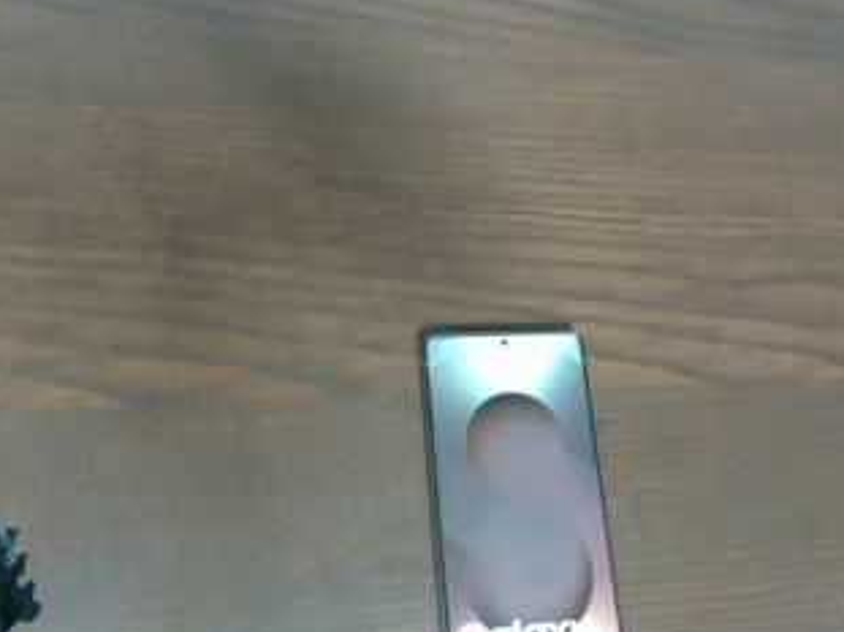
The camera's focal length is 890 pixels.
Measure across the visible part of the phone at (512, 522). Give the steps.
Physical size ≈ 7.5 cm
Edges: (436, 530), (603, 513)
Size in pixels = sqrt((603 - 436)^2 + (530 - 513)^2) = 168 px
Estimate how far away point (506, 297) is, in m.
0.422
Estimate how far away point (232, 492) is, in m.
0.361
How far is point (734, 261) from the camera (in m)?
0.462
